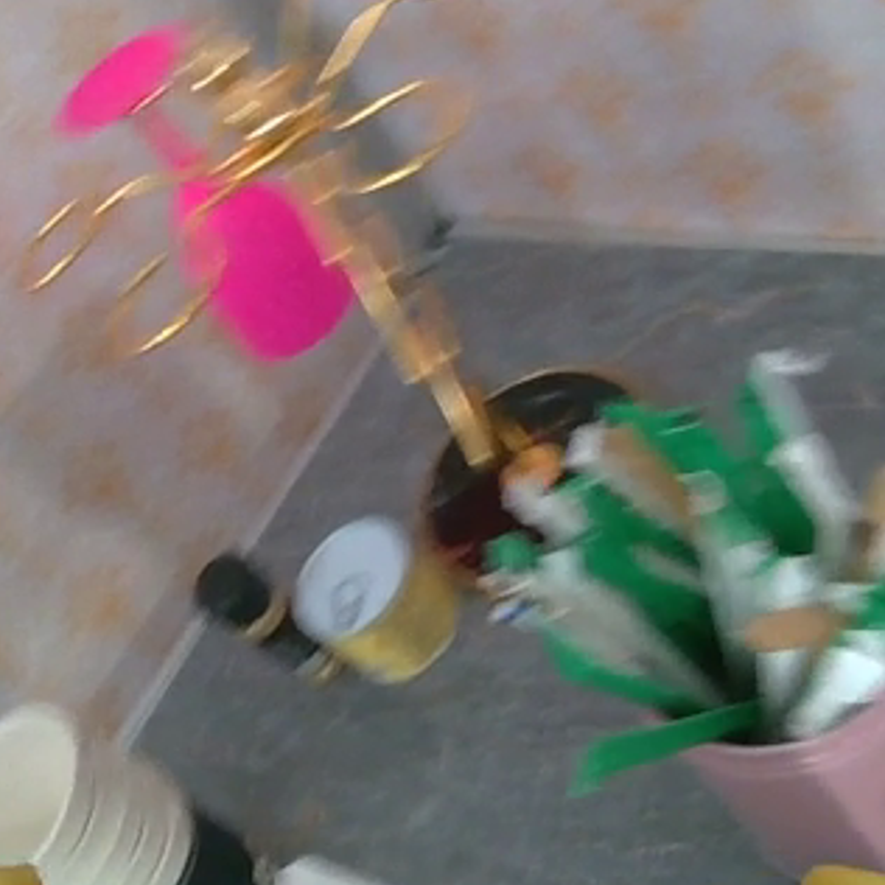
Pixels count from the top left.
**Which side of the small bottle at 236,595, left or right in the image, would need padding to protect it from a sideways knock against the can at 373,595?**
Right.

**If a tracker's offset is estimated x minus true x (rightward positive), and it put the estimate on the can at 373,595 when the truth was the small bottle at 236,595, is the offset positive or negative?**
Positive.

